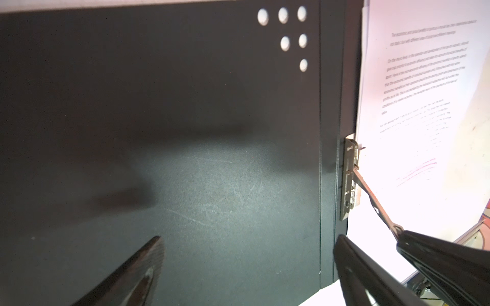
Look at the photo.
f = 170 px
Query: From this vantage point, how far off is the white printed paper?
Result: approximately 186 mm
